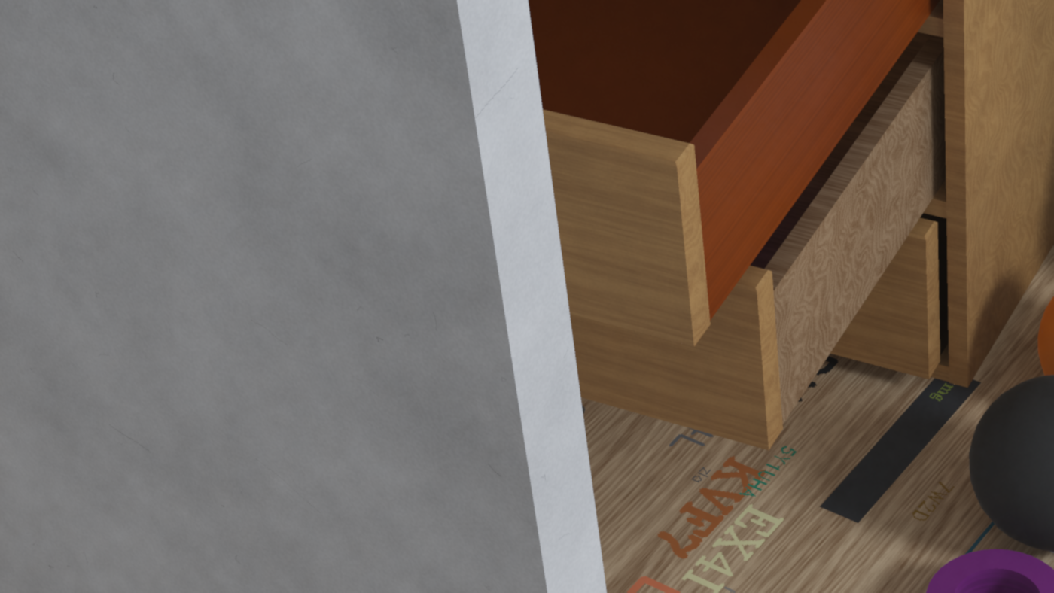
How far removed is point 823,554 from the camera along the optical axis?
1.044 meters

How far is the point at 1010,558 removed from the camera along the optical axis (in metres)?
1.005

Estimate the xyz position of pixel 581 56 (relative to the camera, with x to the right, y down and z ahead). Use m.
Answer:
(0.020, -0.089, 1.000)

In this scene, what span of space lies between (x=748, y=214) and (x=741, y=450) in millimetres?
224

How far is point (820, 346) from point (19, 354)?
367 millimetres

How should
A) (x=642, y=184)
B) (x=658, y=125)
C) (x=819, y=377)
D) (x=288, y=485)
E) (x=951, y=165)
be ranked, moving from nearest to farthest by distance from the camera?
(x=288, y=485), (x=642, y=184), (x=658, y=125), (x=951, y=165), (x=819, y=377)

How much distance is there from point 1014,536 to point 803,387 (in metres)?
0.108

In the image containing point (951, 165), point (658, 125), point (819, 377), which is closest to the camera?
point (658, 125)

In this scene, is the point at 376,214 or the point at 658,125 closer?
the point at 376,214

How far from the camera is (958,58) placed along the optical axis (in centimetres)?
100.5

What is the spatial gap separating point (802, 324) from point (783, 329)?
0.018 meters

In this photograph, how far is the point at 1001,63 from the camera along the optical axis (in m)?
1.045

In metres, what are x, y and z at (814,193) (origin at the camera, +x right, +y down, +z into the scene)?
(0.113, -0.040, 1.061)

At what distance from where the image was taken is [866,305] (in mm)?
1091

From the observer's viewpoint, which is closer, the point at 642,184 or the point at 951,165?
the point at 642,184

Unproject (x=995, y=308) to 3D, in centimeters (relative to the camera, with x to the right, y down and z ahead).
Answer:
(19.4, 0.5, 111.7)

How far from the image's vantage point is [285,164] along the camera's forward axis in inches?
22.66

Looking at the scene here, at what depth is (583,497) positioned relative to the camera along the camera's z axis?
1.997ft

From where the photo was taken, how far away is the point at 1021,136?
3.579 feet

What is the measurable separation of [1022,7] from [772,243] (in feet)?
0.443

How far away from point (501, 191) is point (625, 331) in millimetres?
413

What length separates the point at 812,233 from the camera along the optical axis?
94.7 centimetres
